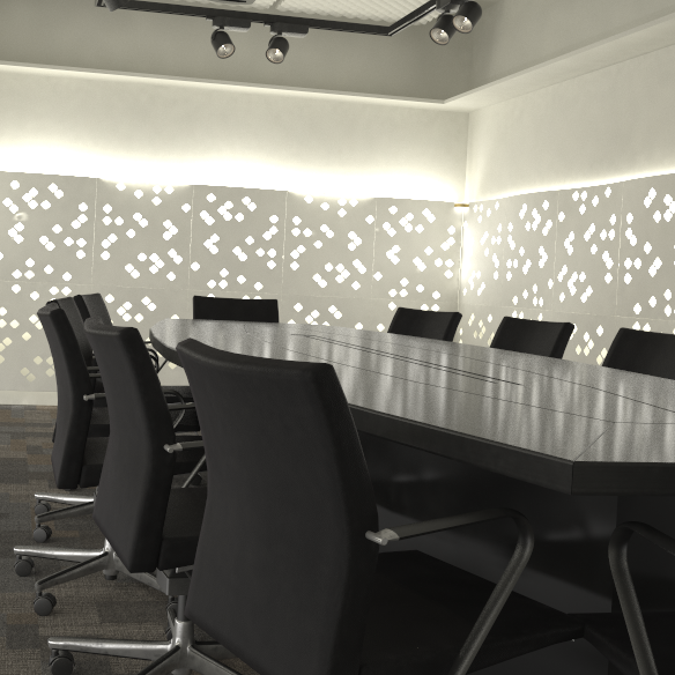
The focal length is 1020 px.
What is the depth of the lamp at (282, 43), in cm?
488.4
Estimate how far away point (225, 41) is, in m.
4.76
